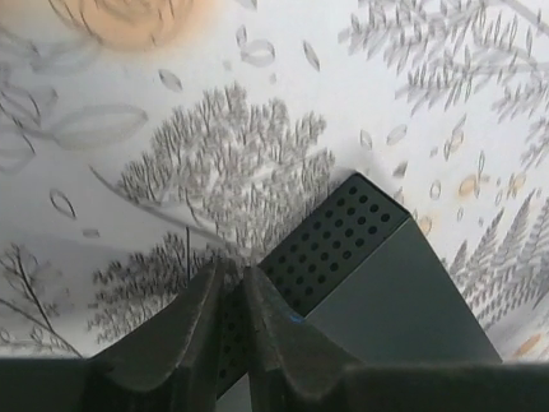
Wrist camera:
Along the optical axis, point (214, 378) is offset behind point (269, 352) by 4.8 centimeters.
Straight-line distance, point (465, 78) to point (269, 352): 11.5 centimeters.
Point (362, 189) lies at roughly 14.8 centimeters from the camera.
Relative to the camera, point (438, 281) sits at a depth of 16.0 centimeters.
